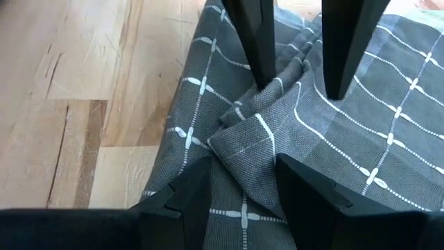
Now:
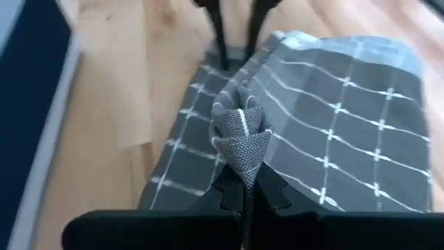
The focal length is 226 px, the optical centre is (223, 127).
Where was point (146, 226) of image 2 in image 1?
on the gripper
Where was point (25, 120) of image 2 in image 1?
out of view
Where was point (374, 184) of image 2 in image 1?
hidden
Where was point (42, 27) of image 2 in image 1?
out of view
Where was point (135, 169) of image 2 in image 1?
[68, 134]
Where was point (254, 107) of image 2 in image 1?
moved
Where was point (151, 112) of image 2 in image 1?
[118, 59]
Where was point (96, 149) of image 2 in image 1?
[11, 92]
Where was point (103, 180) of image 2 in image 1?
[4, 141]
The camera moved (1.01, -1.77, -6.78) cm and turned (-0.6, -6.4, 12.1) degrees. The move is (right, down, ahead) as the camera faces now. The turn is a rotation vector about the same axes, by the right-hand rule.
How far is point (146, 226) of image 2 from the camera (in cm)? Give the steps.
Match in image 1: it moves with the camera, so can't triangulate
Estimated depth: about 3.6 cm
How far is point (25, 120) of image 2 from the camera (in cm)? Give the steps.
Match in image 1: out of view, so can't triangulate
Estimated depth: about 18.7 cm
